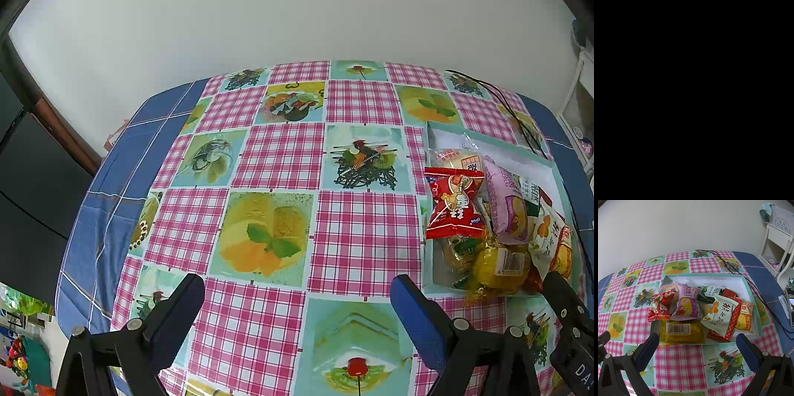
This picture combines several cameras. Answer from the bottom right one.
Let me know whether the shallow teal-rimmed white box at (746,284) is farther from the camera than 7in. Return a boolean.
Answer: True
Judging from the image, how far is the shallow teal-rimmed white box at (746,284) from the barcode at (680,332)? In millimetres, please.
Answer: It comes to 268mm.
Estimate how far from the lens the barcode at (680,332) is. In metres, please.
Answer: Somewhere near 0.167m.
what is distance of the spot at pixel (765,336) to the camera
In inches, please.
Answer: 7.9in from the camera.
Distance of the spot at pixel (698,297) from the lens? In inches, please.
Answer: 10.4in.
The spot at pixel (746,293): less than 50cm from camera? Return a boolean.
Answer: True
